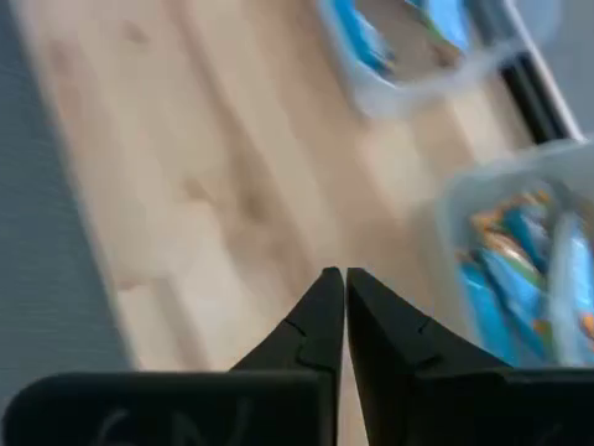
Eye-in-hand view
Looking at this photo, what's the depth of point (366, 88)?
328 millimetres
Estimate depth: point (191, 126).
333 millimetres
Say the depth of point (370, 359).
80 millimetres
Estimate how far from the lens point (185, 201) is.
326 millimetres
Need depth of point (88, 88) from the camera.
336 millimetres
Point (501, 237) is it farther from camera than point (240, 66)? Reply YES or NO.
NO
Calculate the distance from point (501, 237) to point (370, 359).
247 millimetres
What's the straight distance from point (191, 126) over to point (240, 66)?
66 millimetres
